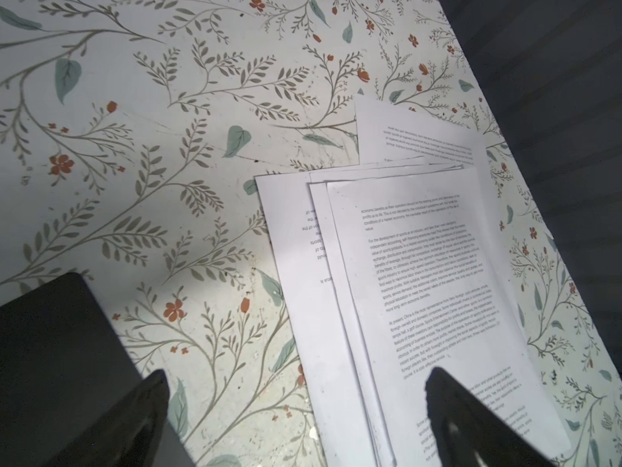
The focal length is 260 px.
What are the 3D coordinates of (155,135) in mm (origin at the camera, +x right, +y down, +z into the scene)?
(-116, -68, 188)

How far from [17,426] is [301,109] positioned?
0.28m

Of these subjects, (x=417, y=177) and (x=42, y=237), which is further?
(x=417, y=177)

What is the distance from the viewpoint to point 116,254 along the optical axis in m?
0.16

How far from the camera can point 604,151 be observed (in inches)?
14.92

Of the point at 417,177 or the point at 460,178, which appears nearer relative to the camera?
the point at 417,177

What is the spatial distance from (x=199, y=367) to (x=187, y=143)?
152 mm

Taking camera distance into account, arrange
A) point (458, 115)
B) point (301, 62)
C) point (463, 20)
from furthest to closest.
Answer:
point (463, 20)
point (458, 115)
point (301, 62)

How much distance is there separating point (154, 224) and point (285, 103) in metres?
0.15

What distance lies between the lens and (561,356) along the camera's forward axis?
0.34 metres

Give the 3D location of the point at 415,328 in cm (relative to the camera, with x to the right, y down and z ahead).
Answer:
(9.8, 8.4, 25.4)

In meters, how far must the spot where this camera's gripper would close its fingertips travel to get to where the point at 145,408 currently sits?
0.05

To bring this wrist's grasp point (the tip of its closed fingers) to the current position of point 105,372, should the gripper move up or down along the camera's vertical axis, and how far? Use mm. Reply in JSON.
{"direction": "down", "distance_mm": 26}

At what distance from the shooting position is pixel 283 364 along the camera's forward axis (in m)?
0.20

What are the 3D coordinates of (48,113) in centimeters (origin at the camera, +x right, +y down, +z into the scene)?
(-17.2, -7.4, 16.2)

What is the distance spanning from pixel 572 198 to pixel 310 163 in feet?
1.44

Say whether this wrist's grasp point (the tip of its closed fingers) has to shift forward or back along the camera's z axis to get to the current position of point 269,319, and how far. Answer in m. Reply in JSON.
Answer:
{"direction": "forward", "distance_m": 0.104}

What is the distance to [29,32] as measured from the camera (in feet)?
0.55

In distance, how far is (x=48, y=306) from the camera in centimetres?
14.3

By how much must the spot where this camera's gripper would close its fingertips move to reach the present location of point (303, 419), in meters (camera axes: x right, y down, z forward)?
(0.000, 0.077, 0.099)

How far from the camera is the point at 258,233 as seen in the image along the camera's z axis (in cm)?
20.8

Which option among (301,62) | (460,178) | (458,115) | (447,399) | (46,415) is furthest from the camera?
(458,115)

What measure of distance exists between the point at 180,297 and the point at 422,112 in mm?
327

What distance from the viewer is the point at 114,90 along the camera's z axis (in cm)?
18.2

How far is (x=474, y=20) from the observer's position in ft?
1.44

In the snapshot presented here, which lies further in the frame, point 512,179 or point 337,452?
point 512,179

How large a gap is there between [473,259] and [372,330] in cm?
15.7
